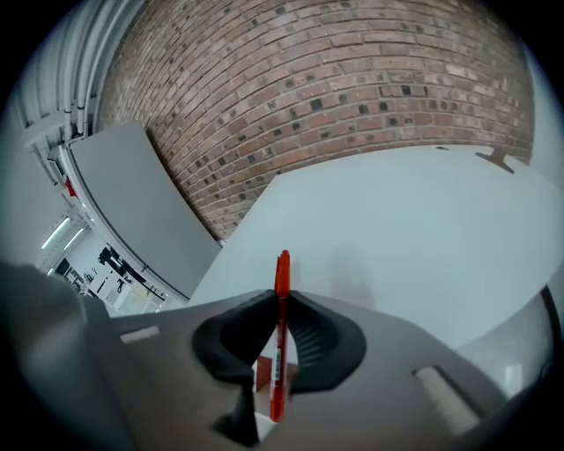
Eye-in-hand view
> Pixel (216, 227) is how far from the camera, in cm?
106.4 centimetres or so.
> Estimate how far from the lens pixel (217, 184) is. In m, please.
That's 0.775 metres.
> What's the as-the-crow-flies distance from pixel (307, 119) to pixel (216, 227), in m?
Roughly 1.017 metres.
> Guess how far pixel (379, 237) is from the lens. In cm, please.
Maybe 17.1 centimetres.
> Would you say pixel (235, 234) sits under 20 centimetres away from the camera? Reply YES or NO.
NO.
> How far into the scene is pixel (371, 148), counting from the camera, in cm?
Looks like 45.8 centimetres.
